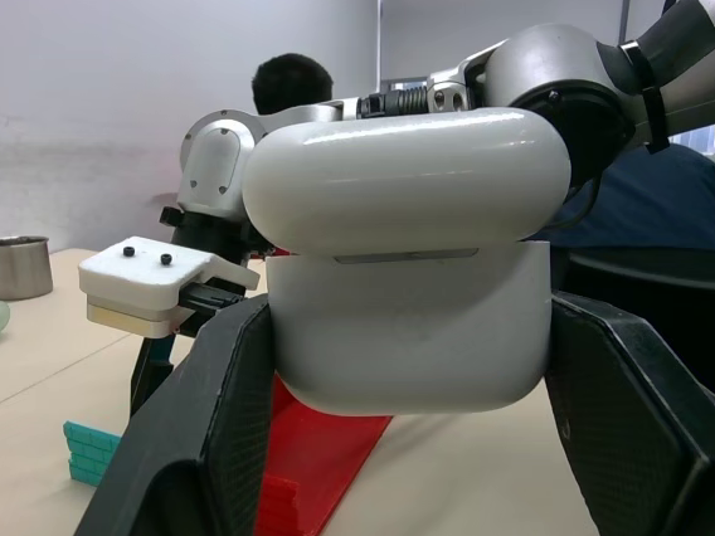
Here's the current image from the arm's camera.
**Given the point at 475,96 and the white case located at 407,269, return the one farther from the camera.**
Of the point at 475,96 and the white case located at 407,269, the camera is farther from the point at 475,96.

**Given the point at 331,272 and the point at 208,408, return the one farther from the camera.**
Of the point at 331,272 and the point at 208,408, the camera is farther from the point at 331,272.

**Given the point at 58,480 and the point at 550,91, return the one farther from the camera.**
Of the point at 58,480 and the point at 550,91, the camera is farther from the point at 58,480.

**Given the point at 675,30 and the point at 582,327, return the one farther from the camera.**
Of the point at 675,30 and the point at 582,327, the camera is farther from the point at 675,30.

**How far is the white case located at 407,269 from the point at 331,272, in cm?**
The segment joining the white case located at 407,269 and the point at 331,272 has a length of 1.3 cm.

